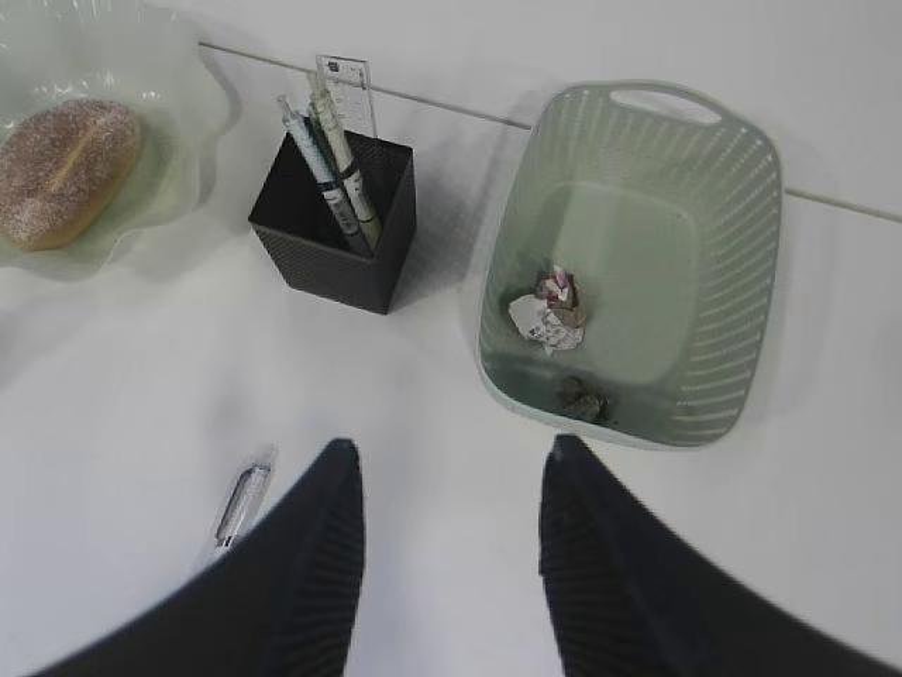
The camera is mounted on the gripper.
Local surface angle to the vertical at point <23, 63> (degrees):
30
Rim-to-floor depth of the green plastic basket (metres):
0.085
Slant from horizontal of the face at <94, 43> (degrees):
54
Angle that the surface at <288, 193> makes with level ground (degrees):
86
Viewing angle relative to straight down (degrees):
15
